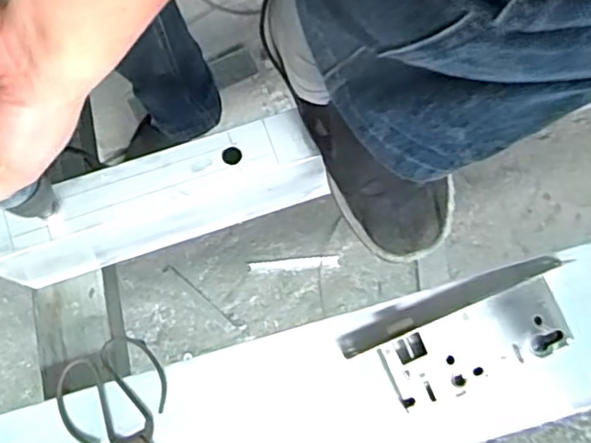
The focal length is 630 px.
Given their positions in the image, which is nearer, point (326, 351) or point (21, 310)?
point (326, 351)

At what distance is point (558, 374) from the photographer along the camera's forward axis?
65.8 cm

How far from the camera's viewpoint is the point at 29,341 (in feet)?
3.517

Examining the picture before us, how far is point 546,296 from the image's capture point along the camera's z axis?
62.3cm

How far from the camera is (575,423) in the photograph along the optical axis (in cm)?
112.3

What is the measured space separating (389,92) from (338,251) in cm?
75.0

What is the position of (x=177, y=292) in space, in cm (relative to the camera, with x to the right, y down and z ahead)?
(-20.7, 12.4, 109.9)

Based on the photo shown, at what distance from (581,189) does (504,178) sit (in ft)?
0.503

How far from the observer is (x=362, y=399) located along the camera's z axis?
629 mm

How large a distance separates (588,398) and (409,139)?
397 millimetres

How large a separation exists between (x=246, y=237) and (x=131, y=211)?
589mm

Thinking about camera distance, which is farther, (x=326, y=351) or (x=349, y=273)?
(x=349, y=273)

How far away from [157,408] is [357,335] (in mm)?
207

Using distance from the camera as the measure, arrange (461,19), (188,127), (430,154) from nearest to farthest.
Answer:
(461,19) → (430,154) → (188,127)

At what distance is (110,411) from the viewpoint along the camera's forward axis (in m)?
0.597

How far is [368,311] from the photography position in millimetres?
657

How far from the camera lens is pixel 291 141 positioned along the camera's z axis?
569 millimetres

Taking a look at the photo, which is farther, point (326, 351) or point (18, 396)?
point (18, 396)

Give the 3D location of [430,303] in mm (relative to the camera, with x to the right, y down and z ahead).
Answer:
(134, 82, 637)

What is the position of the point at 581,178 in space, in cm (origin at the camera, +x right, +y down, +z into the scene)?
(53.5, -8.0, 122.1)

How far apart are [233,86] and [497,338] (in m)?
0.771

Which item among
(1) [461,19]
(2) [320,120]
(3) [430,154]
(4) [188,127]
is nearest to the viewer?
(1) [461,19]

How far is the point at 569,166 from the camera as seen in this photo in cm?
121.8
